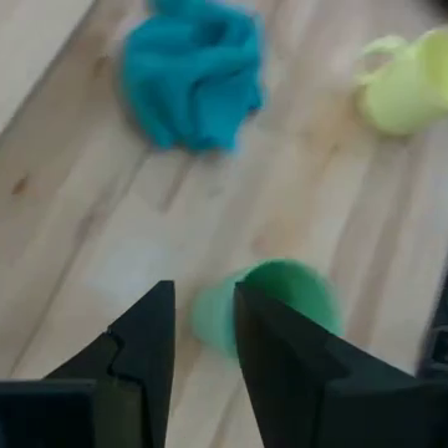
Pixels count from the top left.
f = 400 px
From the camera's view, which side of the yellow mug at (432, 88) should you push, left or right, to slide it away from the green cup at (288, 281)? left
To narrow the gap between the yellow mug at (432, 88) and the green cup at (288, 281) by nudging only the green cup at (288, 281), which side of the green cup at (288, 281) do you touch, right or left, in the camera's view? left
